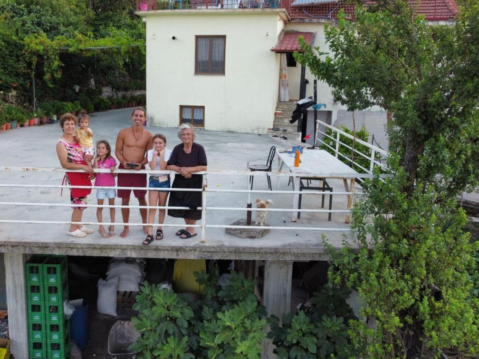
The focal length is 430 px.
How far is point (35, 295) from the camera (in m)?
5.812
